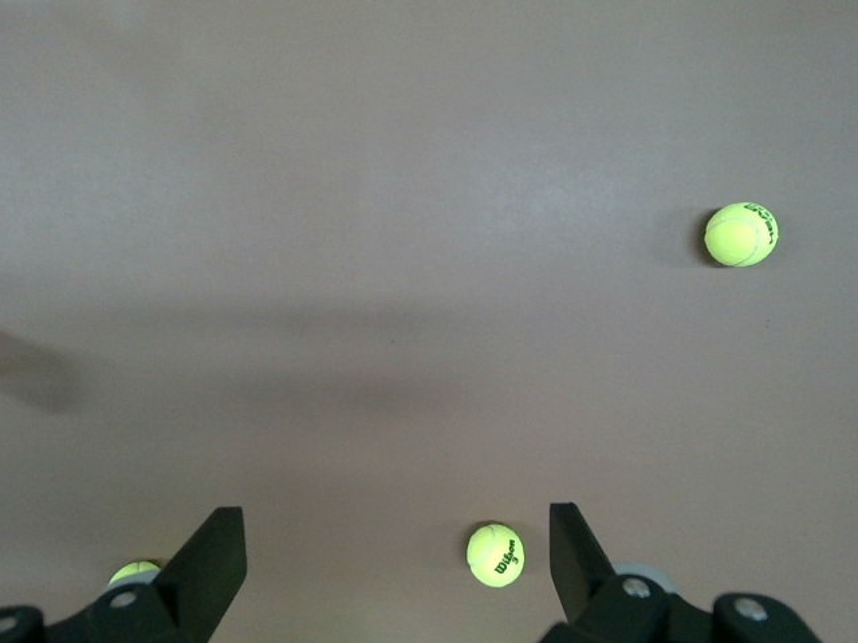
Locate a ball and estimate the distance from the camera (mm).
(494, 555), 592 mm
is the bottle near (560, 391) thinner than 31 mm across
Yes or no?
I can't spot any bottle.
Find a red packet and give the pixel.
I don't see the red packet anywhere in the frame.
